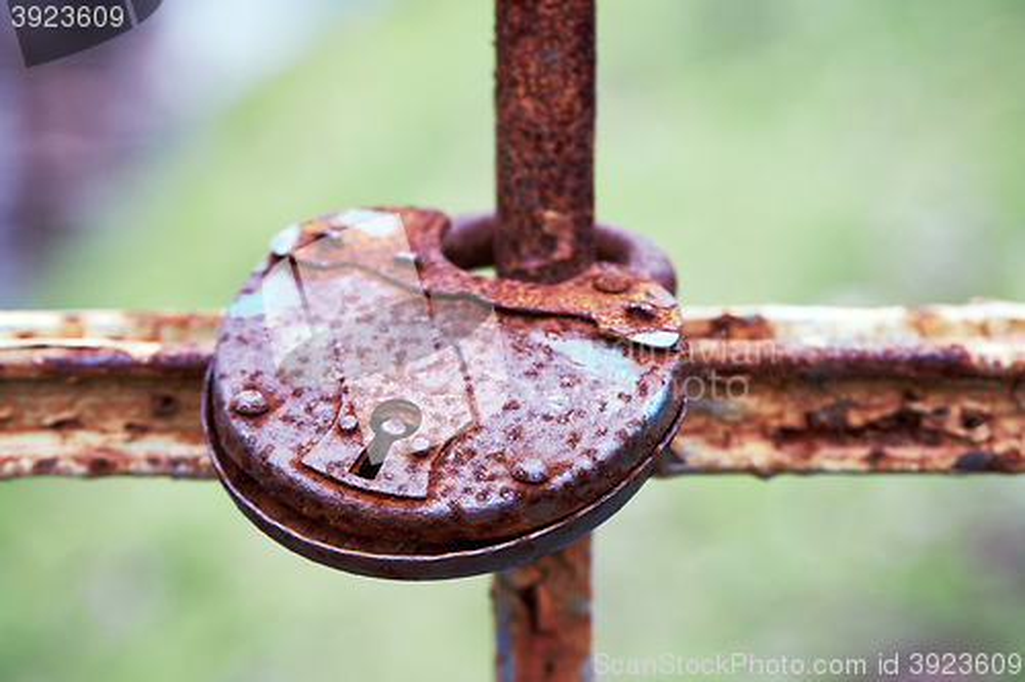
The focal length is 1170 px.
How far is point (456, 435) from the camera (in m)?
0.195
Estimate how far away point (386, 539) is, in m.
0.187
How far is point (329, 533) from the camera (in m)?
0.189
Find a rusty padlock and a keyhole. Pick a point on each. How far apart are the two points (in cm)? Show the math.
Rusty padlock: at (437, 394), depth ≈ 20.2 cm
Keyhole: at (386, 435), depth ≈ 19.4 cm
Offset in the image plane ≈ 1.0 cm
Depth offset = 20.2 − 19.4 = 0.8 cm
Distance = √(offset in the image plane² + depth offset²) = √(1.0² + 0.8²) = 1.3 cm
